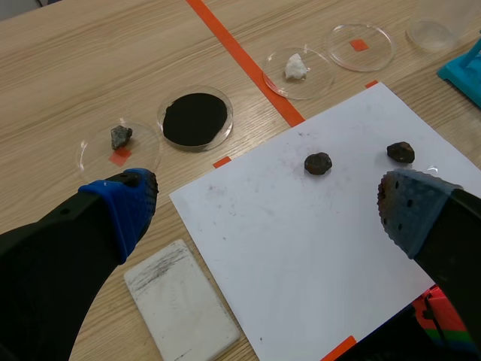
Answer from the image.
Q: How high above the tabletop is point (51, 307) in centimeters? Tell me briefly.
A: It's 21.3 cm up.
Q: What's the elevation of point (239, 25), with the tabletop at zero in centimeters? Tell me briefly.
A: Its height is 0.0 cm.
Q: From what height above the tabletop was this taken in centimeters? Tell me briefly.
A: The camera is at 28.7 cm.
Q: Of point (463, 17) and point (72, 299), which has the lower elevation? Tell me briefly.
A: Point (463, 17) is lower.
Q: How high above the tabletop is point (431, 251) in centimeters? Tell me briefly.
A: Its height is 19.8 cm.
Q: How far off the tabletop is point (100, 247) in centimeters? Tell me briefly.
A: Its height is 20.1 cm.
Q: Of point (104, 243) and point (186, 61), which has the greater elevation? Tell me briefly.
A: It's point (104, 243).
